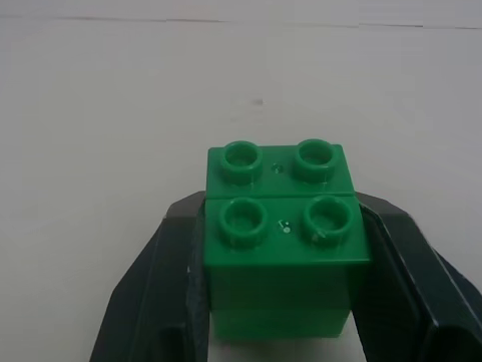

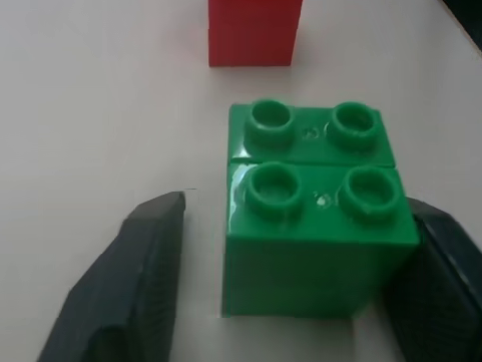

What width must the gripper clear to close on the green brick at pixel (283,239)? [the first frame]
Maybe 2.9 cm.
